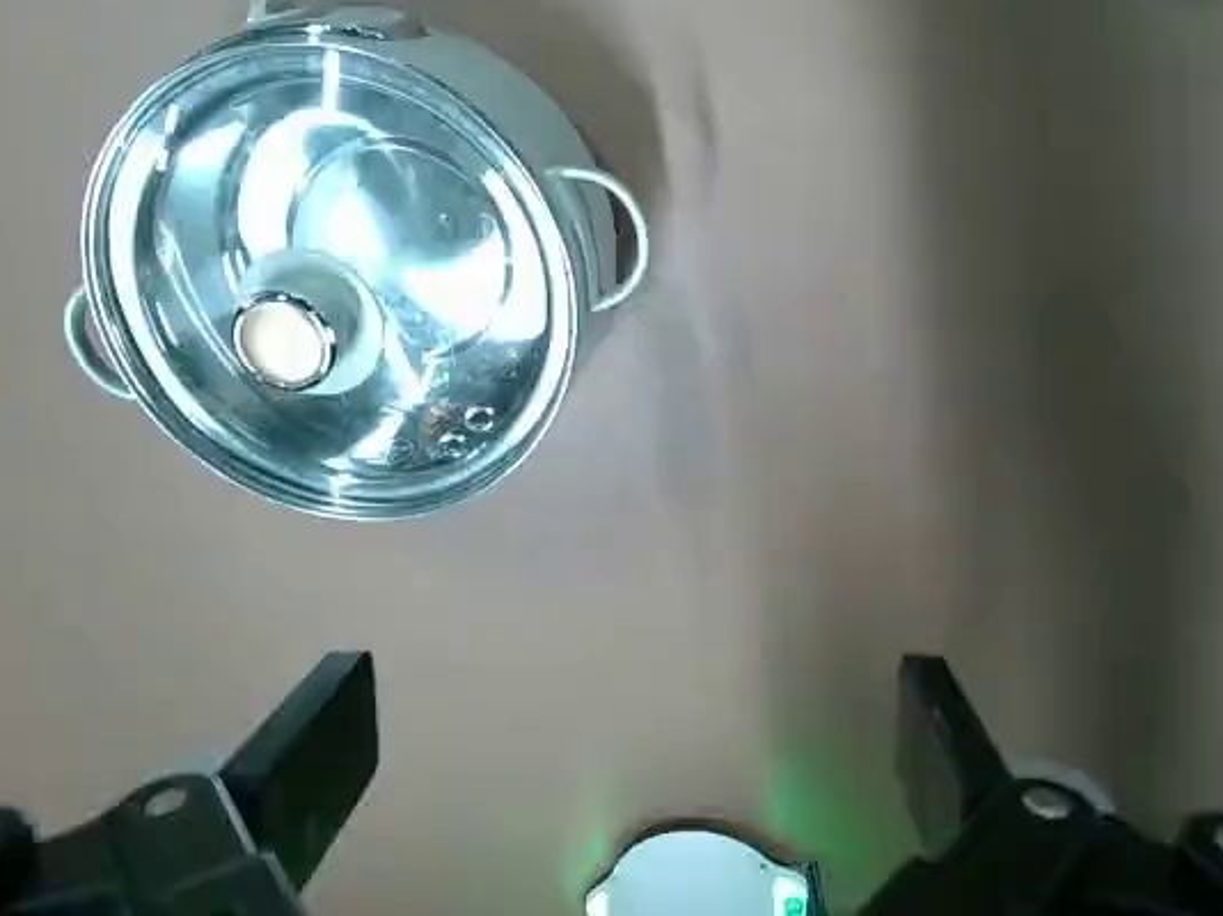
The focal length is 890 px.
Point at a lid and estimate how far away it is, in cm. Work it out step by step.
Pixel: (333, 287)
Endpoints: (134, 111), (527, 448)
Span in the image = √((527 − 134)² + (448 − 111)²) = 518 px
Physical span ≈ 23.1 cm
Distance from the camera = focal length × physical span ÷ span in the image = 890 × 23.1 ÷ 518 = 39.7 cm
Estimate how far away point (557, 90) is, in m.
0.516
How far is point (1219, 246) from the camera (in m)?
0.531
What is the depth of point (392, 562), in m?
0.646
